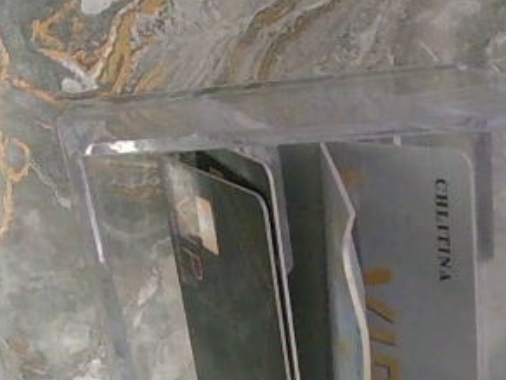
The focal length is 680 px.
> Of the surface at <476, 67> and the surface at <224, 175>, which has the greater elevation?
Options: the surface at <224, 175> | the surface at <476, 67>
the surface at <224, 175>
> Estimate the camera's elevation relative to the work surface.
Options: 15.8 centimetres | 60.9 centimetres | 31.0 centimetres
15.8 centimetres
